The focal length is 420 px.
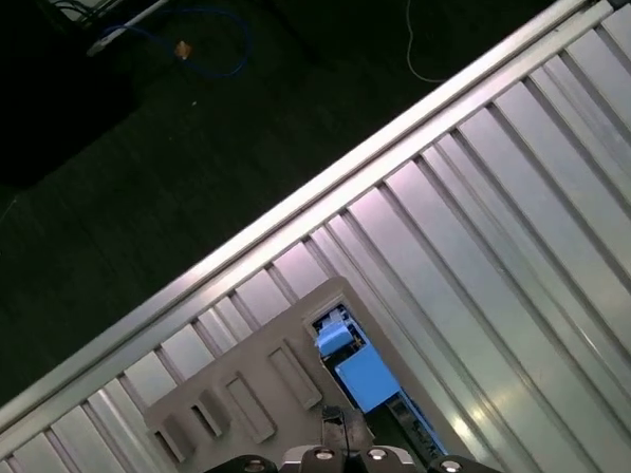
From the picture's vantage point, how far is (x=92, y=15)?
112.0 centimetres

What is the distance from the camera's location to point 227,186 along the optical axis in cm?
119.8

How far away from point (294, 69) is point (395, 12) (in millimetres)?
344

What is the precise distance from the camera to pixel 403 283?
1.171 ft

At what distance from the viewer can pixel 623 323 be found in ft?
1.147

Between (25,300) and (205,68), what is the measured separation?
0.851 metres

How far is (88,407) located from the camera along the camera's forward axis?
355mm

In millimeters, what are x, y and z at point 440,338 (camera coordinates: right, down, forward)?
(106, 87, 354)

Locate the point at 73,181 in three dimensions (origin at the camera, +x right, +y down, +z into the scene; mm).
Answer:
(-703, -161, 1209)

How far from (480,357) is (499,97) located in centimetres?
22.6

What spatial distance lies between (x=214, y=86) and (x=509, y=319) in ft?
3.644

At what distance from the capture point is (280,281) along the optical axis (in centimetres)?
36.4

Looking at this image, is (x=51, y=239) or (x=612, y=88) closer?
(x=612, y=88)

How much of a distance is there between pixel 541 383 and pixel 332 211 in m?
0.230

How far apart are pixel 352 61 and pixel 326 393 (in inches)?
43.08

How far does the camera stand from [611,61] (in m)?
0.367

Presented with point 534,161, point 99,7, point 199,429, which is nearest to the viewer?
point 199,429

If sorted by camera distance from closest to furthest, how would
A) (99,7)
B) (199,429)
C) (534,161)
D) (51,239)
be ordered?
(199,429) → (534,161) → (99,7) → (51,239)

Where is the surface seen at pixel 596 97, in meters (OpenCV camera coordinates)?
(0.246, -0.122, 0.366)

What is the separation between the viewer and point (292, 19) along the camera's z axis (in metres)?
1.239

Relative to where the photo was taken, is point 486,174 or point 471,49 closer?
point 486,174

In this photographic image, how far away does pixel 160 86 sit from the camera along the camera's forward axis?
4.023 feet

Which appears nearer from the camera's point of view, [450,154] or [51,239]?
[450,154]
